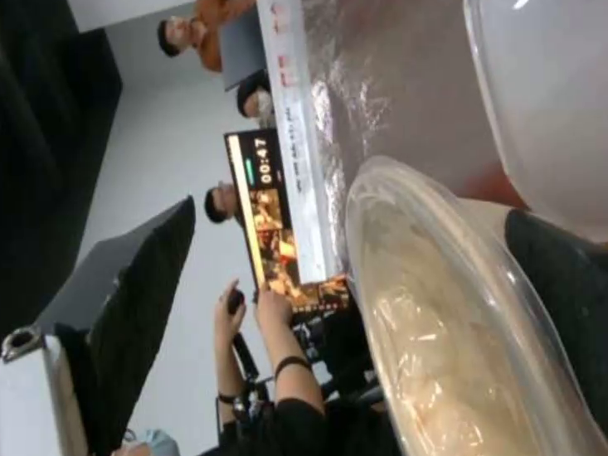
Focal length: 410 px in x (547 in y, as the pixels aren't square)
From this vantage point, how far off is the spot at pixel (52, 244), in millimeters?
about 3813 millimeters

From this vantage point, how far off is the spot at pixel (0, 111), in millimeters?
about 3747 millimeters

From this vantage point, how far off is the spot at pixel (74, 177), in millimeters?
about 4330 millimeters

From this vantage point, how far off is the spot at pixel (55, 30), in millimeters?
about 4398 millimeters

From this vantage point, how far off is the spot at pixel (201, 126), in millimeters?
about 4629 millimeters

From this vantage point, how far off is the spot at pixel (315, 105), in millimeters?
about 318 millimeters

